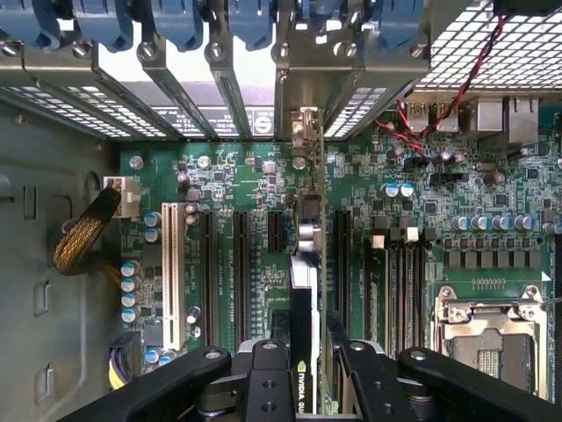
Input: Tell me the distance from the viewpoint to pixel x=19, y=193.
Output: 13.8cm.
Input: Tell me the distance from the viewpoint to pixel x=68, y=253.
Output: 14.4cm.
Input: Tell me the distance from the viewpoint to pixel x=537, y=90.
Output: 18.1cm.
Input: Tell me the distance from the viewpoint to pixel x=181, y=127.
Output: 17.9cm.
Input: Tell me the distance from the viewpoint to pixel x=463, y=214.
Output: 21.7cm.
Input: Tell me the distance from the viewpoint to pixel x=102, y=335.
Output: 20.0cm.
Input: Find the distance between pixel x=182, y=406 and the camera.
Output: 9.4cm.
